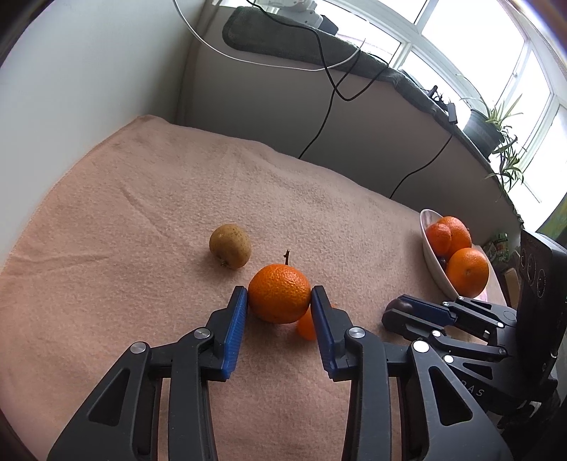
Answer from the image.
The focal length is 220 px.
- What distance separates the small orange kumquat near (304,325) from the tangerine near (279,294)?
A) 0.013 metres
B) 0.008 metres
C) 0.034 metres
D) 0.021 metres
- C)
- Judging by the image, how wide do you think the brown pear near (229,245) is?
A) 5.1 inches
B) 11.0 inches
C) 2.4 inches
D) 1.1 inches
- D)
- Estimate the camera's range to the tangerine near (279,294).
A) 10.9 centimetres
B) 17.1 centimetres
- A)
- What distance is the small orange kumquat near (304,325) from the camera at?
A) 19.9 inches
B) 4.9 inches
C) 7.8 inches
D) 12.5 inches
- B)
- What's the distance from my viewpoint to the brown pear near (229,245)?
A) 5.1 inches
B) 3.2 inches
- A)
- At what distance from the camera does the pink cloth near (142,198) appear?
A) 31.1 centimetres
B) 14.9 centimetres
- B)
